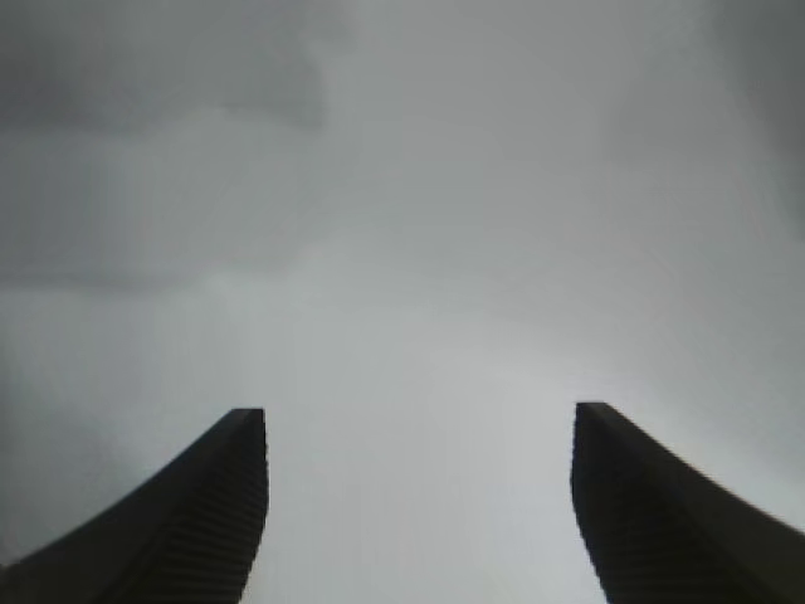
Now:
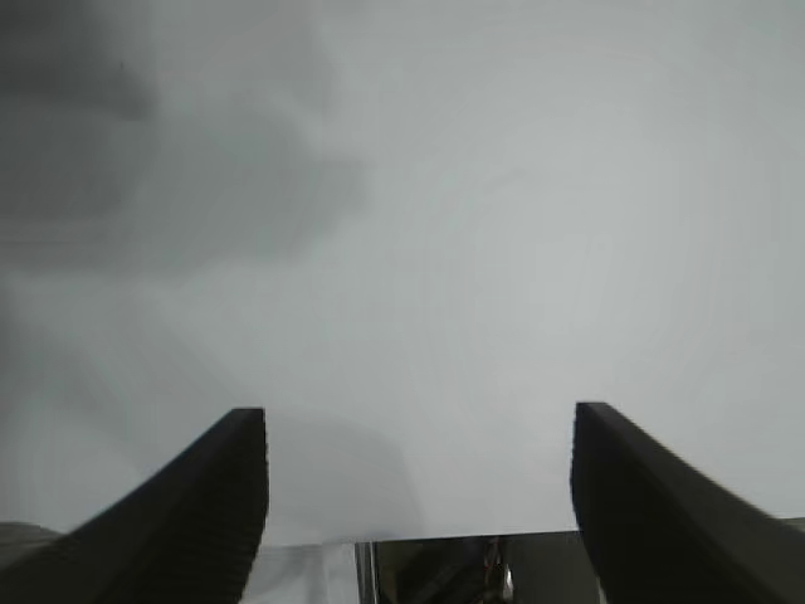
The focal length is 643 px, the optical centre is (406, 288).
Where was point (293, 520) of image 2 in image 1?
out of view
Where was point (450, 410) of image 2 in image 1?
out of view
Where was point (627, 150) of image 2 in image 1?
out of view
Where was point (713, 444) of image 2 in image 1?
out of view
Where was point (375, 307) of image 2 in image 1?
out of view
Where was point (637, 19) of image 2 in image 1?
out of view
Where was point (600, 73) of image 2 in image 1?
out of view
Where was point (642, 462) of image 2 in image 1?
on the gripper
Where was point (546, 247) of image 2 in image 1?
out of view
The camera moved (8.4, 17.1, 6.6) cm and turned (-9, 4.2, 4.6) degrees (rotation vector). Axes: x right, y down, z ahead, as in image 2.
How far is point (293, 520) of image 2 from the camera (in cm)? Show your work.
Same point in image 1: out of view, so can't triangulate
Depth ≈ 30.7 cm
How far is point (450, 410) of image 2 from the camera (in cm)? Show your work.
Same point in image 1: out of view, so can't triangulate
Depth ≈ 29.8 cm
